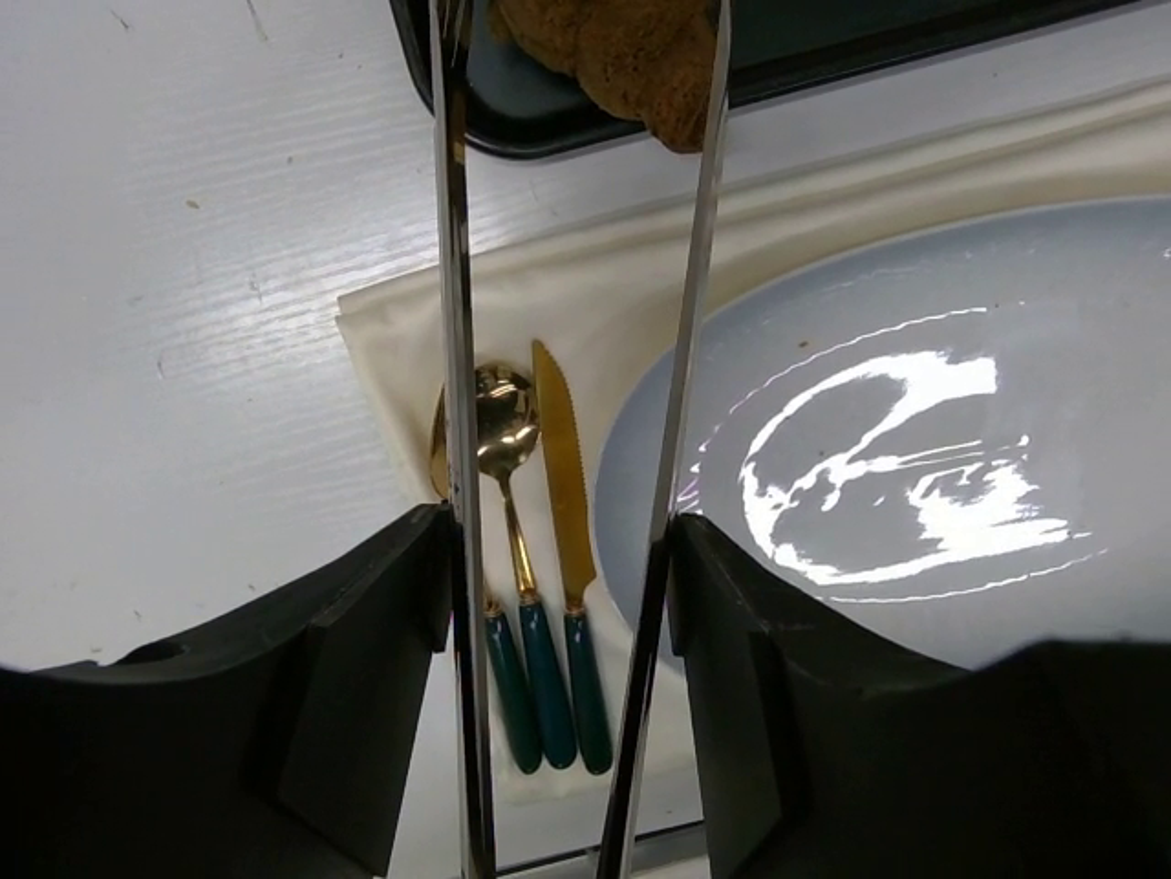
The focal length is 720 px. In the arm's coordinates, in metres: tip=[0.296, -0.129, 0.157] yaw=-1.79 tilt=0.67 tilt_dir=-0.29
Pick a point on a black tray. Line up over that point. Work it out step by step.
Black tray: pixel (526, 110)
Going straight down, the gripper lands at: (551, 414)
Offset right in the picture ≈ -0.009 m
Offset up in the picture ≈ 0.112 m
Picture right, in the arm's axes = (cos(yaw), sin(yaw)) = (cos(-1.79), sin(-1.79)) = (-0.217, -0.976)
Picture up, in the arm's axes = (-sin(yaw), cos(yaw)) = (0.976, -0.217)
Move = offset right × picture right + offset up × picture up = -0.009 × (-0.217, -0.976) + 0.112 × (0.976, -0.217) = (0.111, -0.016) m
Target = tip + move = (0.296, -0.129) + (0.111, -0.016) = (0.407, -0.145) m
Length of the move = √(0.111² + (-0.016)²) = 0.112 m
Lined up before the move (within 0.02 m)? 0.112 ≥ 0.02, so no
